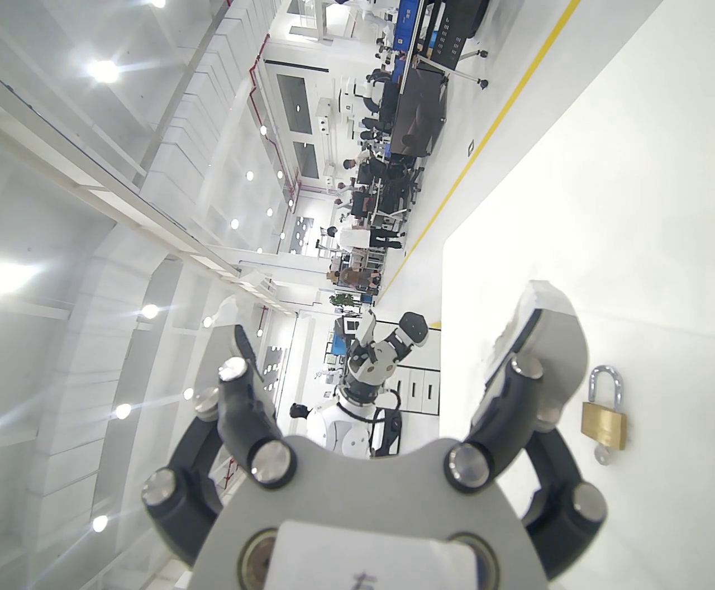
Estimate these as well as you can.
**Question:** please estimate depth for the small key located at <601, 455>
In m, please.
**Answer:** ~0.25 m

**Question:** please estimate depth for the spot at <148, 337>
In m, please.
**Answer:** ~3.48 m

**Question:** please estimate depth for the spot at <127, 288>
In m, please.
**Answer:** ~2.99 m

